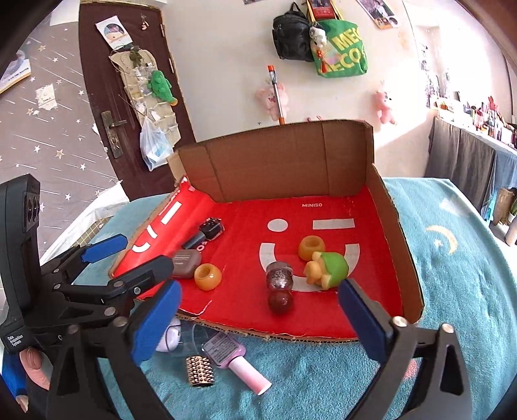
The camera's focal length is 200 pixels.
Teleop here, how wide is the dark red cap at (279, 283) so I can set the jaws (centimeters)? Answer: 2.7 cm
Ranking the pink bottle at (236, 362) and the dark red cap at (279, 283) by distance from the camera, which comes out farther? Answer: The dark red cap
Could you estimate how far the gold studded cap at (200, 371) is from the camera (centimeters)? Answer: 14.2 cm
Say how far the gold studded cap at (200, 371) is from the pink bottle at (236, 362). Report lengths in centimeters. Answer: 3.6 cm
